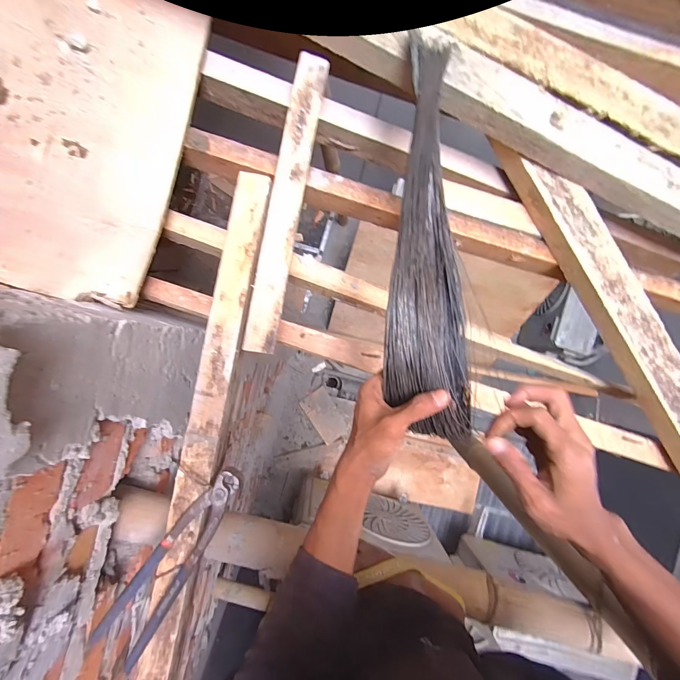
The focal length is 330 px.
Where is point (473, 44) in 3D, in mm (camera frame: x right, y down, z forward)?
(161, -357, 403)

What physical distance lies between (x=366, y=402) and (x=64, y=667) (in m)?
0.435

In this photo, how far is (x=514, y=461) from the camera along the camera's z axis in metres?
0.271

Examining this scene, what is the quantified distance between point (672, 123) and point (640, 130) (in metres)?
0.043

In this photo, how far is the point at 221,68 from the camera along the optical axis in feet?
1.488

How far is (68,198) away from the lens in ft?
1.360

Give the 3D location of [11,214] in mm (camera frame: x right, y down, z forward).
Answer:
(-400, -153, 407)

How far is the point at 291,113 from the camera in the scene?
40.0 centimetres

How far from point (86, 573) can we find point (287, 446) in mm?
1518

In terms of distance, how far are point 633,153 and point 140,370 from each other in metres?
0.631

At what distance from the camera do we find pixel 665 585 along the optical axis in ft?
0.827

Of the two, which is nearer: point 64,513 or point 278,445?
point 64,513

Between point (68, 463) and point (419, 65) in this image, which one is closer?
point (68, 463)

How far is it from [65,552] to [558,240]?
0.664 meters

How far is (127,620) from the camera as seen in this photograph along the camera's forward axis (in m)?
0.487

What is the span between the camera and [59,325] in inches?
9.17

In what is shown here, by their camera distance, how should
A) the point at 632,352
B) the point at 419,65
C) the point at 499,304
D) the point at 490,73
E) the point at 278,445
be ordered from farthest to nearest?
1. the point at 499,304
2. the point at 278,445
3. the point at 632,352
4. the point at 490,73
5. the point at 419,65

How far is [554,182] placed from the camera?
44.0 centimetres

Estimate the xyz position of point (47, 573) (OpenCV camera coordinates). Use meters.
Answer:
(-0.260, 0.207, 0.297)

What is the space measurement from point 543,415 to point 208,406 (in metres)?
0.336

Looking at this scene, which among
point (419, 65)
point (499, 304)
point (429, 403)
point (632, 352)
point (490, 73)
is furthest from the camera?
point (499, 304)

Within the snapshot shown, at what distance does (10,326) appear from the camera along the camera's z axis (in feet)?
0.644

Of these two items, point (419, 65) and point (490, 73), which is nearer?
point (419, 65)
